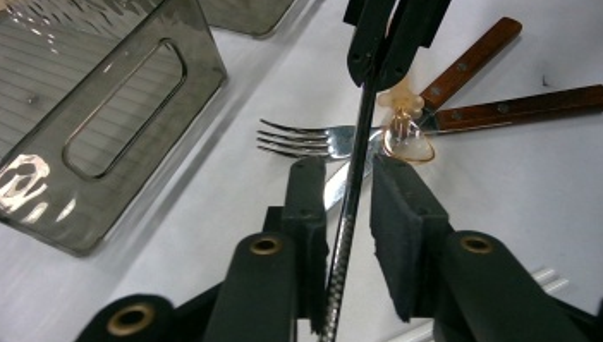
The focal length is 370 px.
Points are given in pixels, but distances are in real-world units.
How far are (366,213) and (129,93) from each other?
5.53 inches

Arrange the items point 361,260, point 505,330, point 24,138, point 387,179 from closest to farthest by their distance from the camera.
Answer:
point 505,330 < point 387,179 < point 24,138 < point 361,260

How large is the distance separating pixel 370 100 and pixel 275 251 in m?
0.08

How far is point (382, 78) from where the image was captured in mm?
130

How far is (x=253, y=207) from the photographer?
0.21 meters

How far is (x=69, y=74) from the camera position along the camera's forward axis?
0.29m

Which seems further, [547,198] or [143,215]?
[143,215]

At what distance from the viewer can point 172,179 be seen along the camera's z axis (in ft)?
0.75

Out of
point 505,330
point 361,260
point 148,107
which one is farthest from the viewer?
point 148,107

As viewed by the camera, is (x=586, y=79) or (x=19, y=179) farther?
(x=586, y=79)

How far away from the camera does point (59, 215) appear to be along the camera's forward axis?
0.594 ft

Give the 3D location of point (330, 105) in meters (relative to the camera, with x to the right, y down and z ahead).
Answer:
(0.019, -0.042, 0.240)

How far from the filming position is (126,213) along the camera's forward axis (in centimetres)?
22.0

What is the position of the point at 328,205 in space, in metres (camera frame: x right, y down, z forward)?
(0.015, 0.018, 0.201)

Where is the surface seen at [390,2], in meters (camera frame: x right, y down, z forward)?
(0.028, -0.052, 0.112)

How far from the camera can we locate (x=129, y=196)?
0.717 ft

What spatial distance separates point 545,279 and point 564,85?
0.414ft

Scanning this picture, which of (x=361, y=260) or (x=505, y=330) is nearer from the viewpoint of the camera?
(x=505, y=330)

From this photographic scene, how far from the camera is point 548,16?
251 millimetres

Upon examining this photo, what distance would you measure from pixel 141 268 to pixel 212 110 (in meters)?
0.11

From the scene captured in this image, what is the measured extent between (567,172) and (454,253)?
6.66 inches

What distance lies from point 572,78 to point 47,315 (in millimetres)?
327

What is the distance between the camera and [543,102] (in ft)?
0.67
